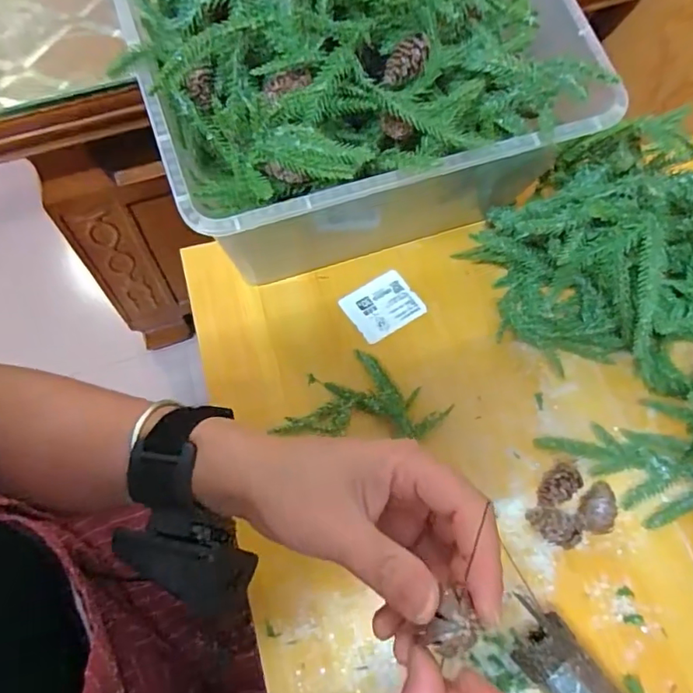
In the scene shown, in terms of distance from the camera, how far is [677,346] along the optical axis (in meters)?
0.444

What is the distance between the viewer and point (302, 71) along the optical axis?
13.46 inches

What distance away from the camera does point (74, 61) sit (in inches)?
20.85

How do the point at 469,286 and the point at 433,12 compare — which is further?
the point at 469,286

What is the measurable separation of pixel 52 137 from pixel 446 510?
1.836 ft

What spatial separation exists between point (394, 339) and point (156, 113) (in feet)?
0.759

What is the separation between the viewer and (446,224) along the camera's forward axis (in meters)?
0.488

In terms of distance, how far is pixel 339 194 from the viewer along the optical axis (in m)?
0.334

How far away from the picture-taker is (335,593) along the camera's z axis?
1.162 ft

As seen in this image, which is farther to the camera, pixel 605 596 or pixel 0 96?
pixel 0 96

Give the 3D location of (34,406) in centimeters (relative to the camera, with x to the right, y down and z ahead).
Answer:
(-17.0, 3.3, 29.1)

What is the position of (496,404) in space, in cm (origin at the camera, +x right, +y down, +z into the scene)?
(11.4, 4.5, 41.9)

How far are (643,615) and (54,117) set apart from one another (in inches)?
25.53

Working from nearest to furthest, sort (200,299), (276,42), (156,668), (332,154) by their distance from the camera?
1. (332,154)
2. (276,42)
3. (156,668)
4. (200,299)

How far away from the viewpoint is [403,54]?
0.350 metres

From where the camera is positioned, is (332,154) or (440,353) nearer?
(332,154)

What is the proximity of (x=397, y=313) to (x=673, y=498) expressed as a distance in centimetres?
24.2

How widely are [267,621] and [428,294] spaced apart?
279 mm

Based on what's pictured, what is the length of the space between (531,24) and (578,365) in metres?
0.247

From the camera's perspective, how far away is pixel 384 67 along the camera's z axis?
0.356 m

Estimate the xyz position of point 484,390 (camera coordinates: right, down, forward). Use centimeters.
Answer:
(10.6, 3.5, 42.4)

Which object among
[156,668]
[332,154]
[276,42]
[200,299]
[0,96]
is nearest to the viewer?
[332,154]

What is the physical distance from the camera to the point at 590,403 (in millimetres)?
420
